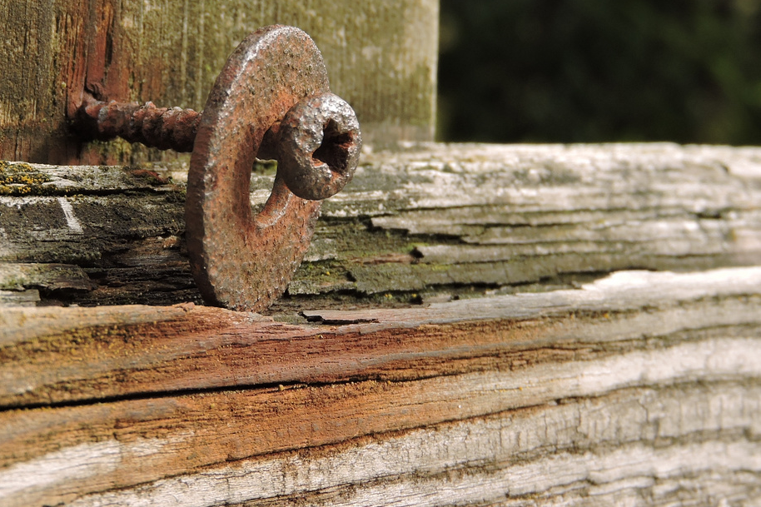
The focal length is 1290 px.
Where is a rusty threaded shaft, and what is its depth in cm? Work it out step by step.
Position in the image: (138, 123)
Endpoints: (76, 116), (196, 131)
Span in pixels = √((196 − 76)² + (131 − 116)²) = 121 px
Real span ≈ 1.1 cm
Depth = focal length × real span ÷ span in pixels = 1290 × 1.1 ÷ 121 = 11.7 cm
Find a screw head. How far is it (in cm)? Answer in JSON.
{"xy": [318, 146], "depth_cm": 11.0}
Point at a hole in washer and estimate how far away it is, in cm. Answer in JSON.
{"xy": [261, 183], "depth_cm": 12.4}
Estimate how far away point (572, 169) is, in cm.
15.1
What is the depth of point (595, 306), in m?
0.138
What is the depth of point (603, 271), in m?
0.146
